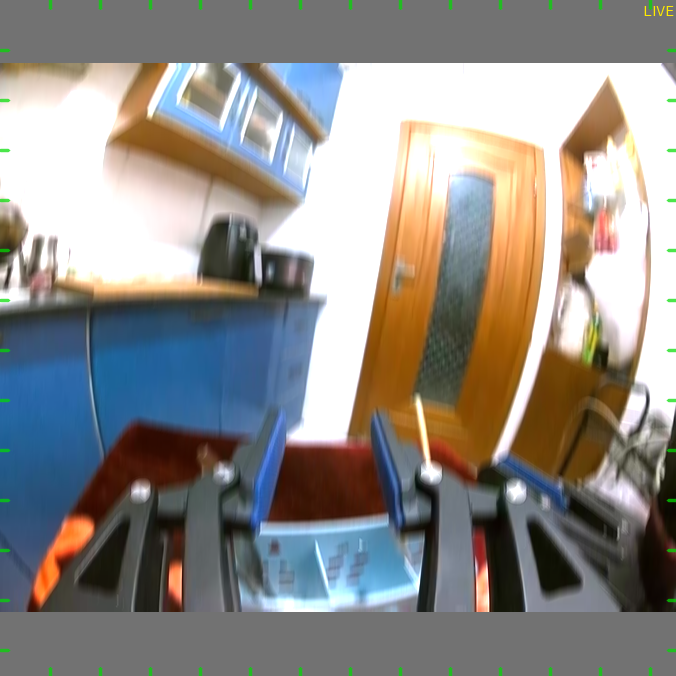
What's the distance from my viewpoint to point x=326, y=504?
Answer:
320 mm
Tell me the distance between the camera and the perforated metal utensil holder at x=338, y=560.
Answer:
176 mm
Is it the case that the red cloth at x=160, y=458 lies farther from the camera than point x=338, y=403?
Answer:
no
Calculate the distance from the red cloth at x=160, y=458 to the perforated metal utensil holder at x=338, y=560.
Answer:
287 mm
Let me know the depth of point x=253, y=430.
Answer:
1156 mm
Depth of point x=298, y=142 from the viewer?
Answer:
1262 mm
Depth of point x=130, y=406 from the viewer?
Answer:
540 mm
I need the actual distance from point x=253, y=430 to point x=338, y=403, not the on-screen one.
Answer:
596 mm
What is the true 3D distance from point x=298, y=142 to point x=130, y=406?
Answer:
1430 mm
